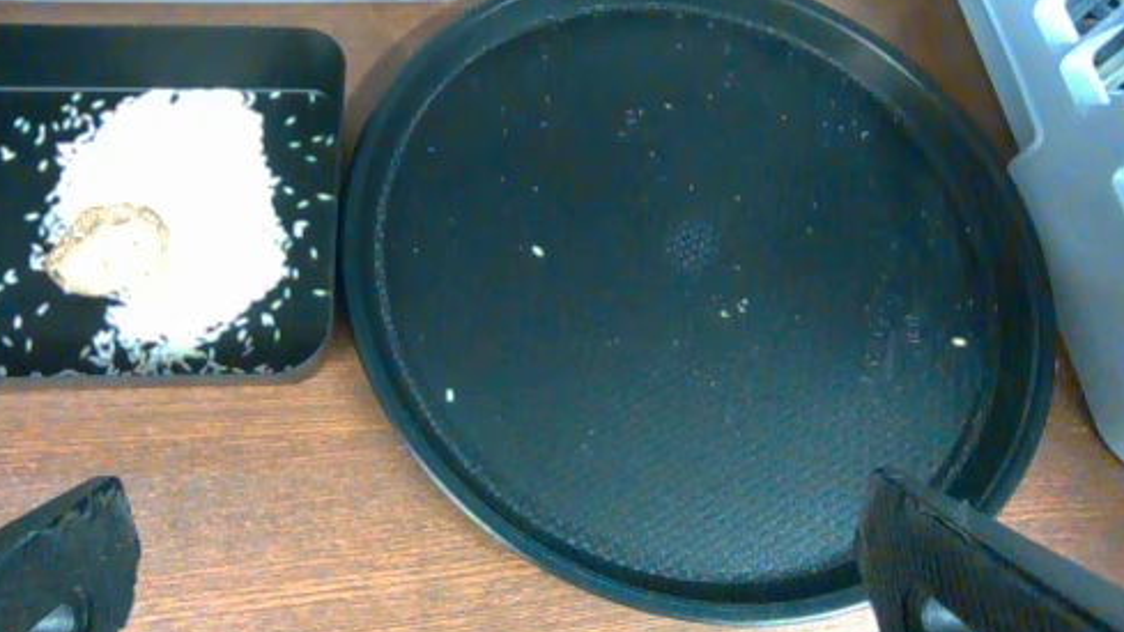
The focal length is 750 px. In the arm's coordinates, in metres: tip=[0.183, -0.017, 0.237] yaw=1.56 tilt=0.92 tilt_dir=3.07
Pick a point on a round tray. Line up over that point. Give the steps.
Round tray: pixel (688, 272)
Spot straight below the gripper: (454, 587)
Error right in the image ≈ 0.116 m
Error up in the image ≈ 0.153 m
Image right, in the arm's axes = (cos(yaw), sin(yaw)) = (cos(1.56), sin(1.56)) = (0.011, 1.000)
Image up, in the arm's axes = (-sin(yaw), cos(yaw)) = (-1.000, 0.011)
Move = error right × image right + error up × image up = 0.116 × (0.011, 1.000) + 0.153 × (-1.000, 0.011) = (-0.152, 0.118) m
Target = tip + move = (0.183, -0.017) + (-0.152, 0.118) = (0.031, 0.101) m
Length of the move = √((-0.152)² + 0.118²) = 0.192 m
Lined up before moving (within 0.02 m)? 0.192 ≥ 0.02, so no
